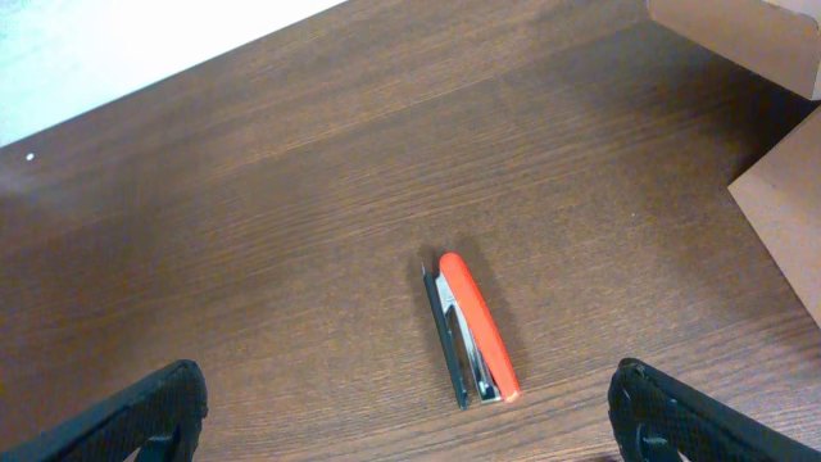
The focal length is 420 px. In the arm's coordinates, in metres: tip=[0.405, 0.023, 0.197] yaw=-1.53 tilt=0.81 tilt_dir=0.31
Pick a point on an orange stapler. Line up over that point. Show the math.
Orange stapler: at (459, 309)
Spot straight below the gripper: (488, 373)
Gap right in the picture: about -0.017 m
Gap up in the picture: about 0.041 m
Picture right, in the arm's axes = (cos(yaw), sin(yaw)) = (cos(-1.53), sin(-1.53)) = (0.041, -0.999)
Picture up, in the arm's axes = (-sin(yaw), cos(yaw)) = (0.999, 0.041)
Move = gap right * picture right + gap up * picture up = -0.017 * (0.041, -0.999) + 0.041 * (0.999, 0.041) = (0.040, 0.019) m
Goal = tip + move = (0.405, 0.023) + (0.040, 0.019) = (0.445, 0.042) m
Distance to move = sqrt(0.040^2 + 0.019^2) = 0.044 m
Already lined up (within 0.02 m)? 0.044 >= 0.02, so no
